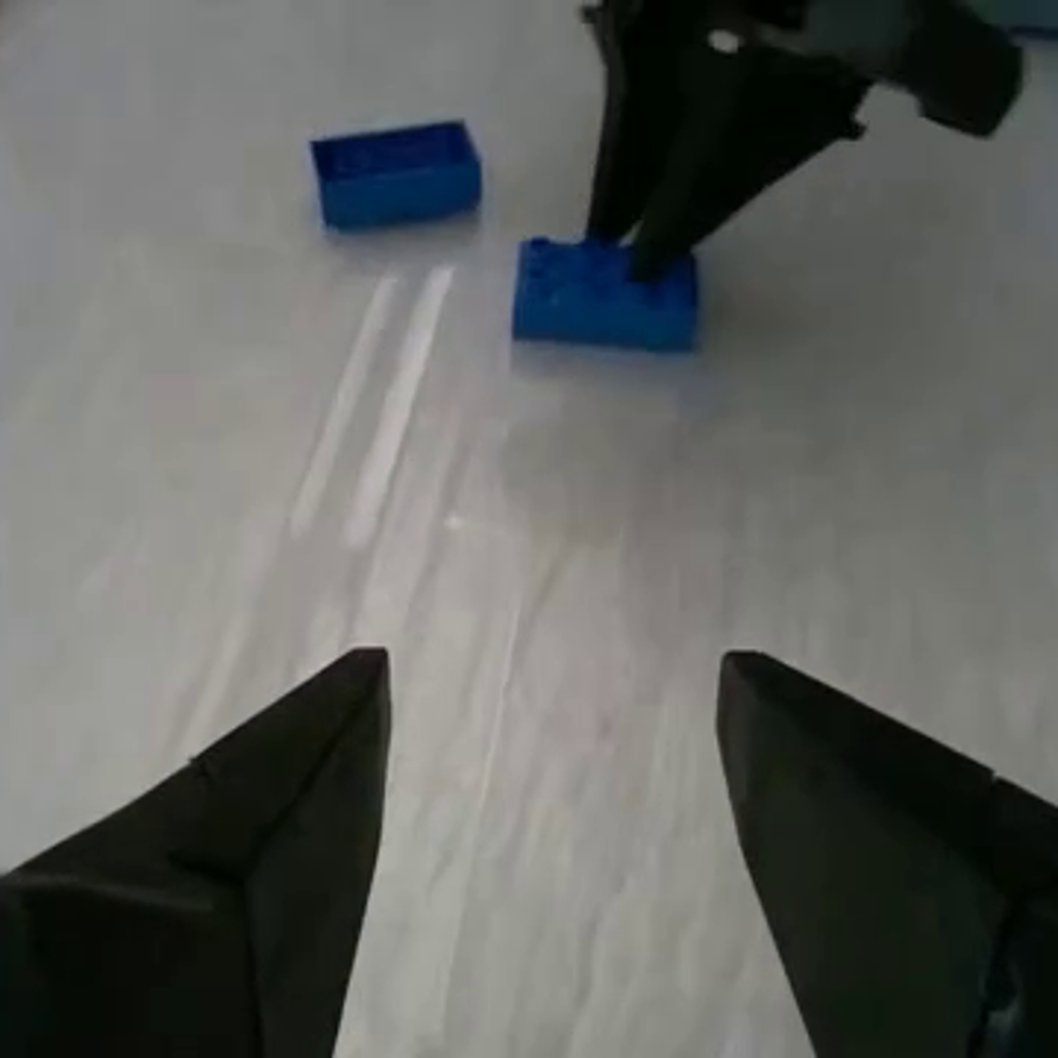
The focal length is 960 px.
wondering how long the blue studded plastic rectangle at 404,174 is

~2.5 inches.

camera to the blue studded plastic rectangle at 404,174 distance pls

~14.4 inches.

